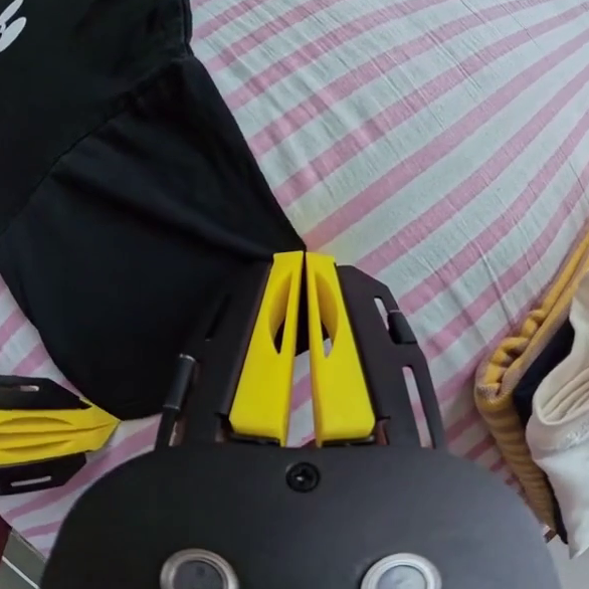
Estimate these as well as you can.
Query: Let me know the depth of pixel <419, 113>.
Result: Approx. 178 millimeters
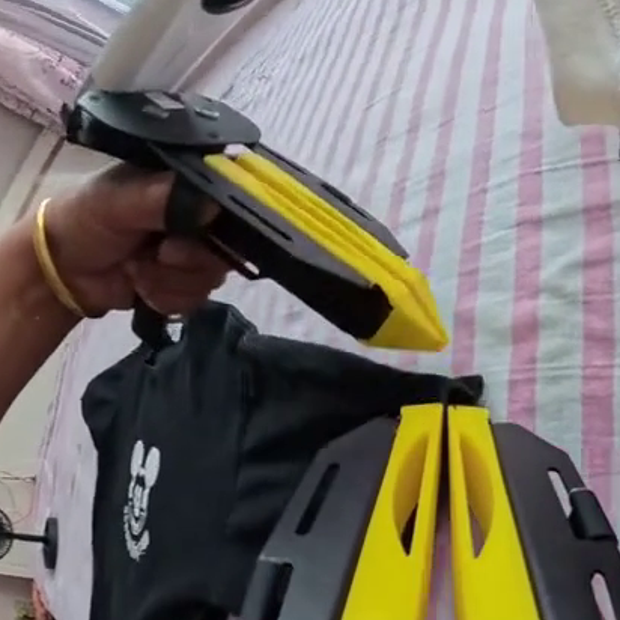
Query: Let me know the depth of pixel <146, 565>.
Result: Approx. 516 millimeters
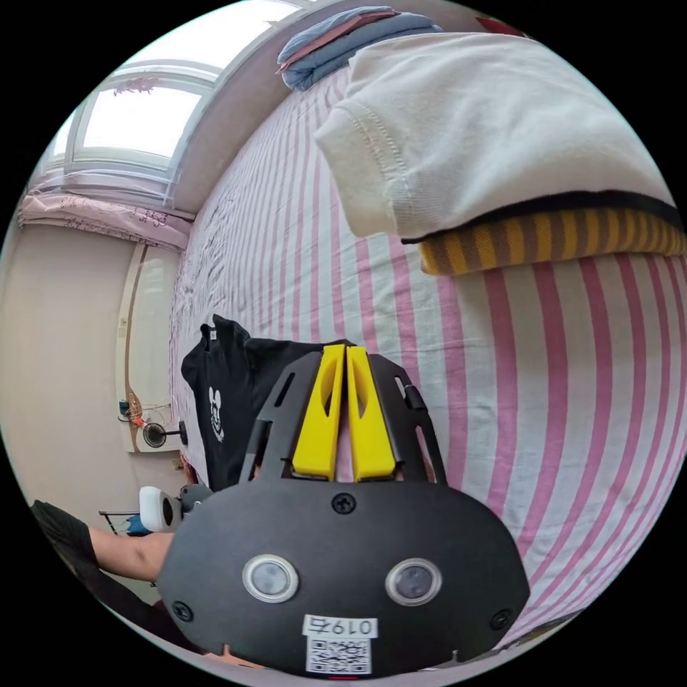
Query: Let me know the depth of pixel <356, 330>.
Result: Approx. 218 millimeters
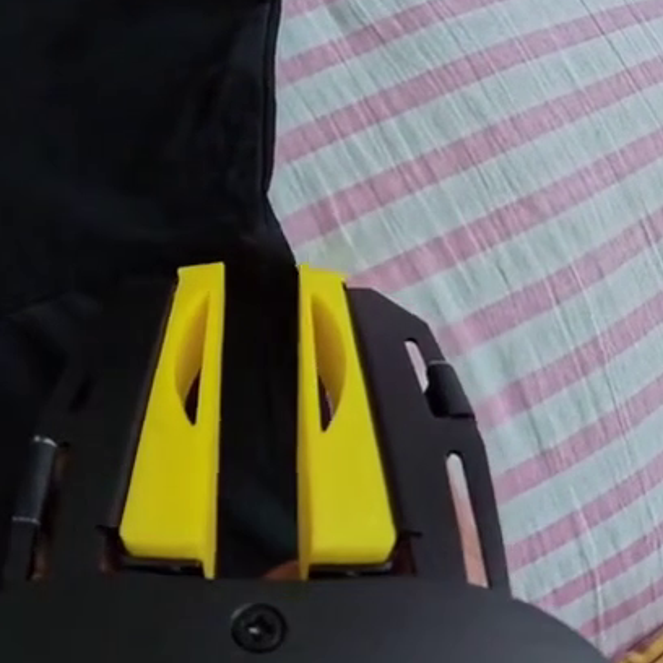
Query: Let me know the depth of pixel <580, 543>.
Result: Approx. 227 millimeters
